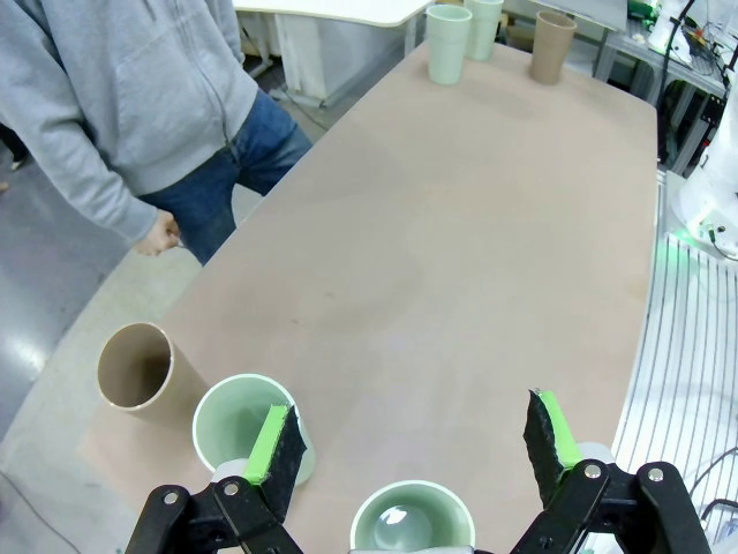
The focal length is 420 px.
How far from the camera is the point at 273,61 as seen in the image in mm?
2547

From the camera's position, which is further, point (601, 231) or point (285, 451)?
point (601, 231)

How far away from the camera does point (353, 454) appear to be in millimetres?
444

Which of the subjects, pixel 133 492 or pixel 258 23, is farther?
pixel 258 23

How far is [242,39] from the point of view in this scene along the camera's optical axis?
8.057 feet

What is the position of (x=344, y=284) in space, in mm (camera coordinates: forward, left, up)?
(556, 46, 19)

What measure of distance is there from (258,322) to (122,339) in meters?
0.201

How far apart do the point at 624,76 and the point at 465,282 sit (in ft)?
9.284

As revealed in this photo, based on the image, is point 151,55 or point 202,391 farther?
point 151,55

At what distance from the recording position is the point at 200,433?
0.299 metres

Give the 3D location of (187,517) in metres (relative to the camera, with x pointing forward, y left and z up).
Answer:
(0.085, 0.047, -0.054)

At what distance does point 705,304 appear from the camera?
68.3 cm

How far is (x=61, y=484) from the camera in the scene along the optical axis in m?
1.164

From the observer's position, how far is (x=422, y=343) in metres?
0.512

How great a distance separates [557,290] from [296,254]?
0.372m

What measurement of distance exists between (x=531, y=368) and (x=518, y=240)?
201 mm

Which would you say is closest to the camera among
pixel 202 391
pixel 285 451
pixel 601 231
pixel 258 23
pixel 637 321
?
pixel 285 451

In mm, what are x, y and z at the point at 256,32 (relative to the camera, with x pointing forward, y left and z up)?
(2351, 826, 1796)

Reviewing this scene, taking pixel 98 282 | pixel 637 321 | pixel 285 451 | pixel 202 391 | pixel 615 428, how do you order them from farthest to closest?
1. pixel 98 282
2. pixel 637 321
3. pixel 615 428
4. pixel 202 391
5. pixel 285 451

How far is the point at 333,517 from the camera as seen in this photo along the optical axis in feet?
1.336

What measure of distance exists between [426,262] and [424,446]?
0.821 feet

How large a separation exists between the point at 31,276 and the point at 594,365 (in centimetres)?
242.2

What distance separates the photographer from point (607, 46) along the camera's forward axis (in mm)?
1478
